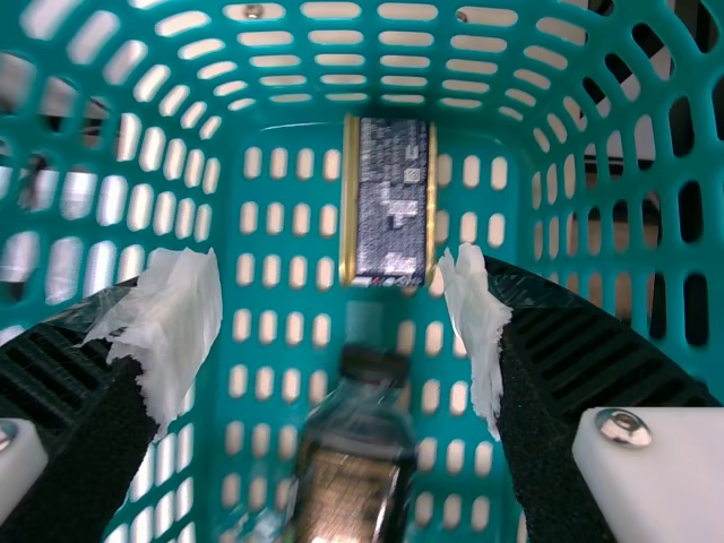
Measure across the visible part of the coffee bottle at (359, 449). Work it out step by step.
Actual size ≈ 5.9 cm
Opposite edges: (300, 440), (414, 459)
Size in the image = √((414 − 300)² + (459 − 440)²) = 116 px
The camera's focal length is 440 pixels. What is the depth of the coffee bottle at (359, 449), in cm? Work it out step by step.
Depth = focal length × actual size ÷ size in the image = 440 × 5.9 ÷ 116 = 22.4 cm
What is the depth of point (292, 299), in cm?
29.5
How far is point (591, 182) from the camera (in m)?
0.210
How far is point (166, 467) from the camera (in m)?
0.247
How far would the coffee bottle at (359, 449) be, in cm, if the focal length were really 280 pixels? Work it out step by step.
Depth = focal length × actual size ÷ size in the image = 280 × 5.9 ÷ 116 = 14.2 cm
